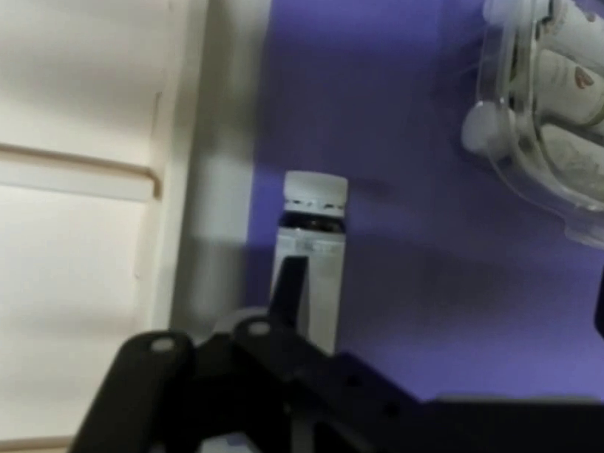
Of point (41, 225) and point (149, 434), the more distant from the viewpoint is point (41, 225).
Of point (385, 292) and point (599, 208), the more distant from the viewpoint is point (385, 292).
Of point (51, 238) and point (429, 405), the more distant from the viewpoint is point (51, 238).
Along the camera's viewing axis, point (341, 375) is 4 inches out.
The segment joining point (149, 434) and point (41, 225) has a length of 4 inches.
